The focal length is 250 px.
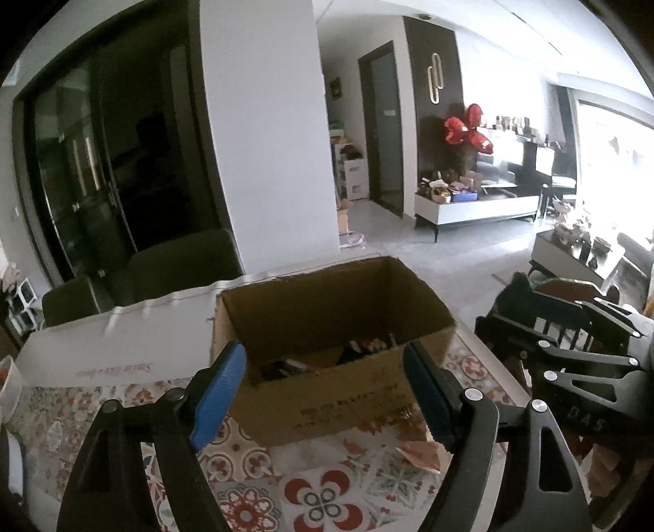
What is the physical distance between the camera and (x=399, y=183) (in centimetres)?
266.8

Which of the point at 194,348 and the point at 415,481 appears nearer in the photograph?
the point at 415,481

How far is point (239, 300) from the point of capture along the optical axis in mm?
299

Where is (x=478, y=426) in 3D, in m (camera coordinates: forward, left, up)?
(0.053, -0.045, -0.043)

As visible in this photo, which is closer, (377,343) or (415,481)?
(415,481)

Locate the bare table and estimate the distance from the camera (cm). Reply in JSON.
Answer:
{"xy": [123, 340], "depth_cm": 43.8}

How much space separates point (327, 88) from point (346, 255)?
425.4 cm

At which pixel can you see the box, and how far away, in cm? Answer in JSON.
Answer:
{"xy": [327, 327], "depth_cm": 35.9}

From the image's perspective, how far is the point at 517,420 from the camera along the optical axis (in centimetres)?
5.5

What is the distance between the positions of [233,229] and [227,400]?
1.32 m

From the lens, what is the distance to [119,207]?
1.09m

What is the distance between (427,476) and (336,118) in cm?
444.9

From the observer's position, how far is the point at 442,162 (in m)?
2.16

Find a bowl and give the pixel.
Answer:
[8,389]

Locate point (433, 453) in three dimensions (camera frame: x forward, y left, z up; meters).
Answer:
(0.208, -0.121, -0.192)

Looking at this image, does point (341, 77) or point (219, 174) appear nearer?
point (219, 174)

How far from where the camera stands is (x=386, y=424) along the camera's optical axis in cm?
27.3

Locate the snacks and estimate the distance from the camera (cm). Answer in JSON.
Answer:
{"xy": [352, 352], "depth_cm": 34.7}

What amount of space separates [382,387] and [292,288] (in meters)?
0.16

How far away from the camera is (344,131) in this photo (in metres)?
3.50

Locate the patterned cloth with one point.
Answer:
[323,497]

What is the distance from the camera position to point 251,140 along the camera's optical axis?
1.07m
